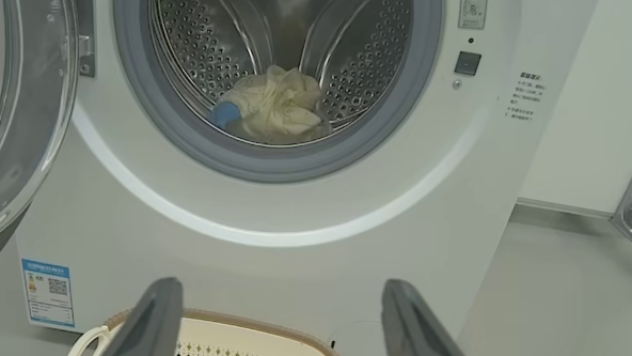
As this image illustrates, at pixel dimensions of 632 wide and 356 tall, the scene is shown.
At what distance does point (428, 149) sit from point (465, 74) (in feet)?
0.285

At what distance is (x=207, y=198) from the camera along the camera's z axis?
24.70 inches

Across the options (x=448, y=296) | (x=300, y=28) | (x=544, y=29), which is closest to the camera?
(x=544, y=29)

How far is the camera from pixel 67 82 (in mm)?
419

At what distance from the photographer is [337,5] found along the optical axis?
867mm

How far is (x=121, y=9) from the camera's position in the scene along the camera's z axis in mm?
534

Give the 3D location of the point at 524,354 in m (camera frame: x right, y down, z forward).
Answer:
(0.359, 0.306, 0.901)

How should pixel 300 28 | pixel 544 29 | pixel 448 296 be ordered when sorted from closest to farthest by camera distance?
pixel 544 29, pixel 448 296, pixel 300 28

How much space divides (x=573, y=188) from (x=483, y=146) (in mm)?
905

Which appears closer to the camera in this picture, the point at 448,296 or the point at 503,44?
the point at 503,44

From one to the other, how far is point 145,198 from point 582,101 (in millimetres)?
1046

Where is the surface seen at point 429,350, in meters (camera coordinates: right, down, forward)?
(0.018, 0.028, 0.084)

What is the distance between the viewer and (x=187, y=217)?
0.630 meters

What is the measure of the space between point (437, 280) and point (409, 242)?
67 mm

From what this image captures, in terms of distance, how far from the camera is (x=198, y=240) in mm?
631

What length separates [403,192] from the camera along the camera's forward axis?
23.98 inches

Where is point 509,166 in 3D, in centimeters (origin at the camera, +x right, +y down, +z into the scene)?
(20.6, -1.1, 57.5)

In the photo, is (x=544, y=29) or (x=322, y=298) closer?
(x=544, y=29)

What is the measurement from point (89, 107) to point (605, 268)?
1.194 meters

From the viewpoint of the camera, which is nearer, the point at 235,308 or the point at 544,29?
the point at 544,29

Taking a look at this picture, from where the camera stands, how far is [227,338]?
633mm

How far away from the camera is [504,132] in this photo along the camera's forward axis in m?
0.560

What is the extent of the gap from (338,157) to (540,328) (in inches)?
24.52
